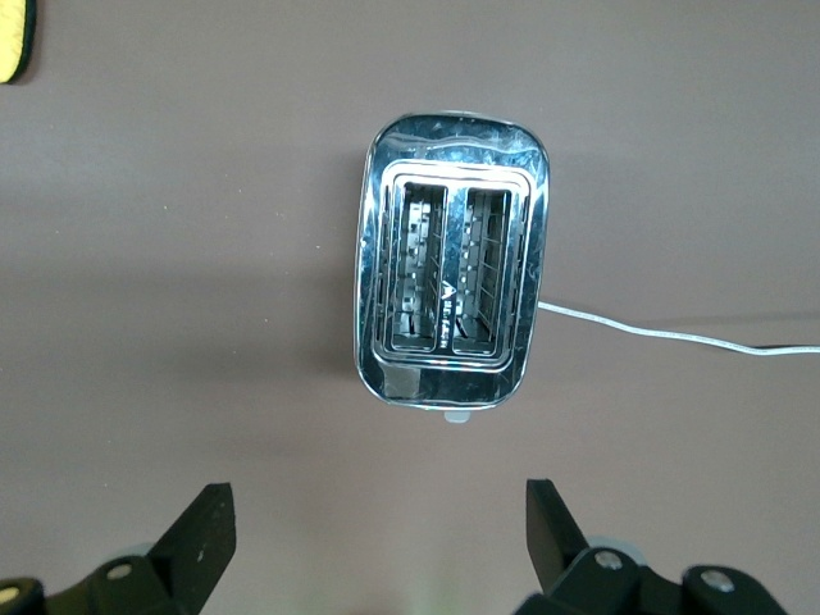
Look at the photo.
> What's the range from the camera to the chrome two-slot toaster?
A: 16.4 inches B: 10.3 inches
A
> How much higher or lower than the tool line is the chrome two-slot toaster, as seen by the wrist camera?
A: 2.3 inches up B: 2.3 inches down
A
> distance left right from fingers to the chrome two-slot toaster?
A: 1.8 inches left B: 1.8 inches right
B
